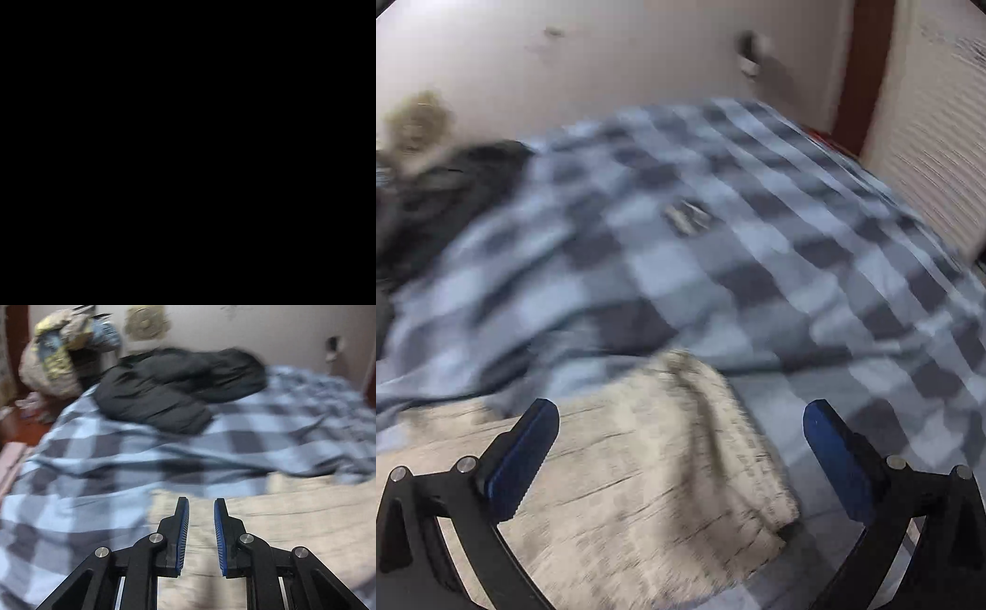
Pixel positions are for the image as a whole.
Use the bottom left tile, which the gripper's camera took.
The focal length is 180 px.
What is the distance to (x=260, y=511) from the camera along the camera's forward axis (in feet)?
0.868

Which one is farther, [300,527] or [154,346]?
[154,346]

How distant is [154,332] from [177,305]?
1.504ft

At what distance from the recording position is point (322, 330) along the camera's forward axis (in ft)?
4.538

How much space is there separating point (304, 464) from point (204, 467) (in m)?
0.222

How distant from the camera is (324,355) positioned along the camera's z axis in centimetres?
160.2

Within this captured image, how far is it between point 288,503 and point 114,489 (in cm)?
31.6

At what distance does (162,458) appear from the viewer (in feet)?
1.192

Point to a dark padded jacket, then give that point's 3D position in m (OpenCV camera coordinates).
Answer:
[175, 393], at (-0.037, -0.187, 0.505)

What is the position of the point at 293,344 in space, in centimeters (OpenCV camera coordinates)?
(126.8, -140.8, 162.7)

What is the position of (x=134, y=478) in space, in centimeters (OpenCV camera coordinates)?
(-10.3, 4.0, 33.2)

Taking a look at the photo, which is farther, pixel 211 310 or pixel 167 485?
pixel 211 310

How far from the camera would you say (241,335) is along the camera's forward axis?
5.489 feet

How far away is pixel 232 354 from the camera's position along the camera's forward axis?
632mm

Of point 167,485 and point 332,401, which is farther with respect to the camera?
point 332,401

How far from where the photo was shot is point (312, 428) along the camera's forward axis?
1.529 ft

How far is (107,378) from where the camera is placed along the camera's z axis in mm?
488

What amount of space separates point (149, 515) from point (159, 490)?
0.165ft
